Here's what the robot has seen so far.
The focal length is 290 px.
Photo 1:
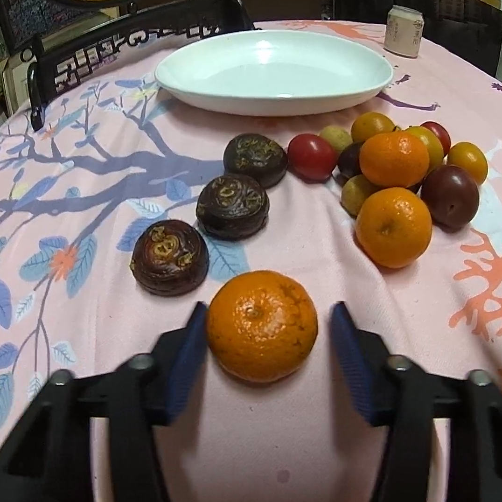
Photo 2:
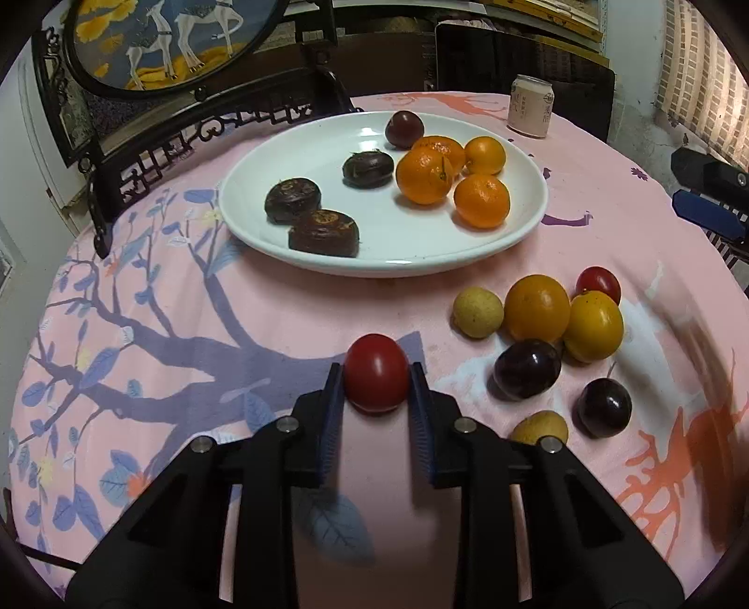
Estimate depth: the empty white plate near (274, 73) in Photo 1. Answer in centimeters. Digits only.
29.6
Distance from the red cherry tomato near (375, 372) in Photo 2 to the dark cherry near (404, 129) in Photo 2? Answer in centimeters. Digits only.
24.0
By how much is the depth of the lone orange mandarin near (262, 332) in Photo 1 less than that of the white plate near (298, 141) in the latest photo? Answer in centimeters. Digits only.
16.5
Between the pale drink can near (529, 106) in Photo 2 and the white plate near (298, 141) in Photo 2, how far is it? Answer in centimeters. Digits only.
31.3
